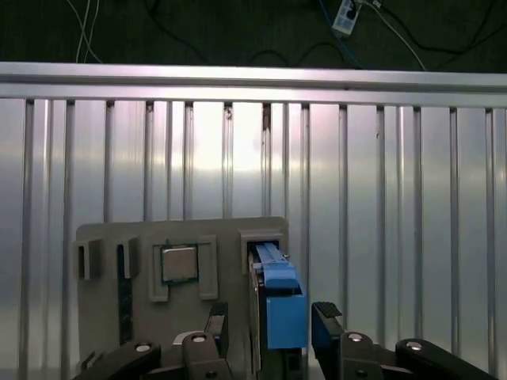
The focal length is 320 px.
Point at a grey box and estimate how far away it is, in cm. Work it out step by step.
Position in the image: (178, 260)
Opposite edges: (162, 265), (196, 263)
Apparent span = √((196 - 162)² + (265 - 263)²) = 34 px
Actual span ≈ 3.2 cm
Depth = focal length × actual span / apparent span = 320 × 3.2 / 34 = 30.1 cm
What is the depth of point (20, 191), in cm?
31.2
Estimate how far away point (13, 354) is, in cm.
30.7
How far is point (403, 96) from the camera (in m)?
0.330
